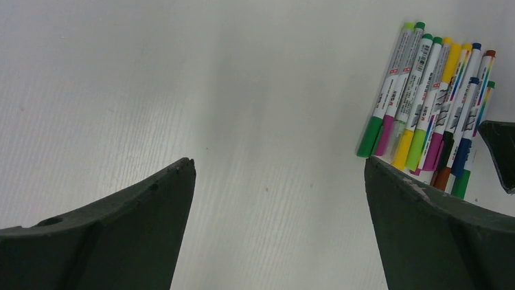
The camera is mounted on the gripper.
Is the separation between the pens at (430,111) and the tool tip below 100 mm? Return a boolean.
Answer:
False
